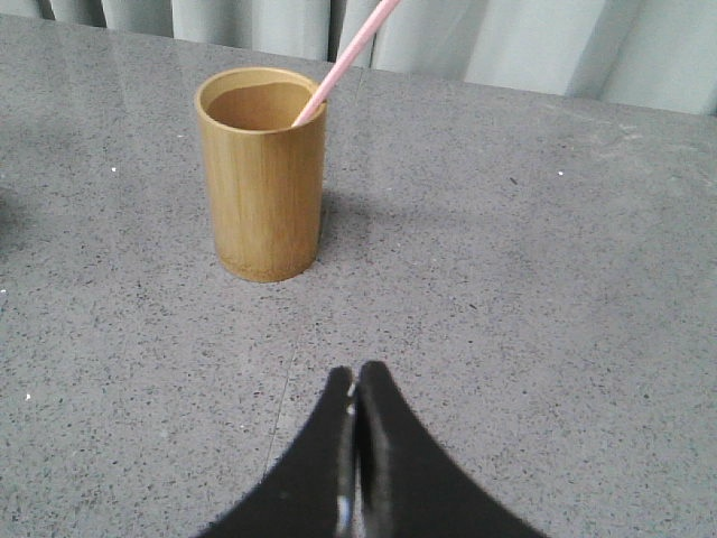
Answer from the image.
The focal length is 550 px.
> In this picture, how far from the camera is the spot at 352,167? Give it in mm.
526 mm
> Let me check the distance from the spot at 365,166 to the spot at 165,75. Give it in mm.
261 mm
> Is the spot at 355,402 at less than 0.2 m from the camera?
yep
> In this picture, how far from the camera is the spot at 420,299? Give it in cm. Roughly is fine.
41 cm
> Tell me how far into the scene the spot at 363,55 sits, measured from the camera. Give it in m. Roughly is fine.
0.67 m
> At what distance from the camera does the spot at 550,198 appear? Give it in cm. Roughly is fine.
52 cm
